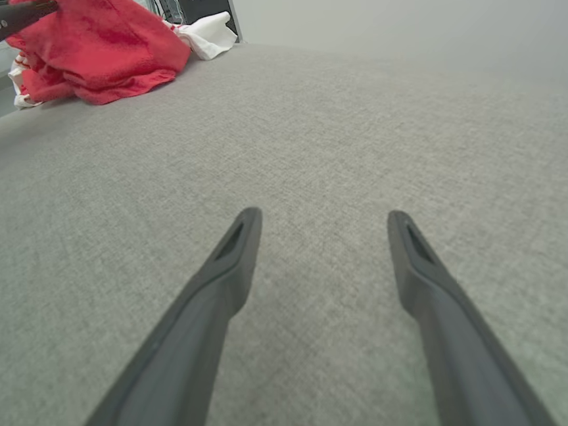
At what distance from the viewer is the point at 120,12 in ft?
1.00

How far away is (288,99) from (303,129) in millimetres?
60

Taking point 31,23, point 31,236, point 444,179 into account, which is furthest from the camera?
point 31,23

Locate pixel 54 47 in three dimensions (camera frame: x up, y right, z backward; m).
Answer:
(0.155, -0.215, -0.318)

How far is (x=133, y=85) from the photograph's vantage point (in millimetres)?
333

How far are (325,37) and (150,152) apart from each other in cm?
67.4

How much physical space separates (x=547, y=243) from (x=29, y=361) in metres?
0.19

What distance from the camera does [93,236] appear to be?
16.4 centimetres

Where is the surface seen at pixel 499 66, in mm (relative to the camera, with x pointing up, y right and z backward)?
(239, 347, -465)

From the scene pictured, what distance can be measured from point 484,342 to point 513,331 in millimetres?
35

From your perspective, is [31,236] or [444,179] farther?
[31,236]

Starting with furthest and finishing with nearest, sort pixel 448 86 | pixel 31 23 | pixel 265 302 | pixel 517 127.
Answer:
1. pixel 31 23
2. pixel 448 86
3. pixel 517 127
4. pixel 265 302

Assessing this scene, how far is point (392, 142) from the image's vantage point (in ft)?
0.56

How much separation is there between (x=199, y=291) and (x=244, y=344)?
0.03 m

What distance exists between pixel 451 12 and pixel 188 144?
1.711ft

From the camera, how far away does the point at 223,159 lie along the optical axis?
19.2 cm

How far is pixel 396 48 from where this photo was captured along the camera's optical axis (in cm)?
60.5

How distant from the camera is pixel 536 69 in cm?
42.9

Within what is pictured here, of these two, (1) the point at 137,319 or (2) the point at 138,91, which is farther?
(2) the point at 138,91

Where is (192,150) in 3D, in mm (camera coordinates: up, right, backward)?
(40, -57, -209)

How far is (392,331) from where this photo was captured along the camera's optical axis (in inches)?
3.64

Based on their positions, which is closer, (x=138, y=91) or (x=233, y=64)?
(x=138, y=91)

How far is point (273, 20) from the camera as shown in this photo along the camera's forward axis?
2.841 feet
